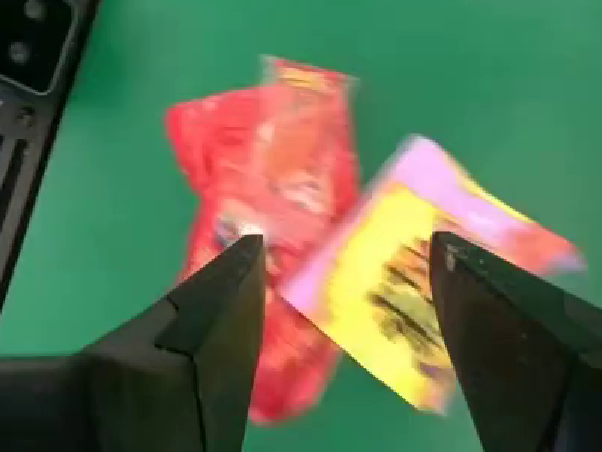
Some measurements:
Of the yellow packet at (378, 279) or the red packet at (268, 196), which one would someone be wrong to call the one on the left in this photo?
the yellow packet
A crop window is centered on the yellow packet at (378, 279). To re-center it on the red packet at (268, 196), which way should it slide, left or right?
left
Trimming the image upward from its lower edge, which of the yellow packet at (378, 279) or the red packet at (268, 196) is the first to be trimmed off?
the yellow packet
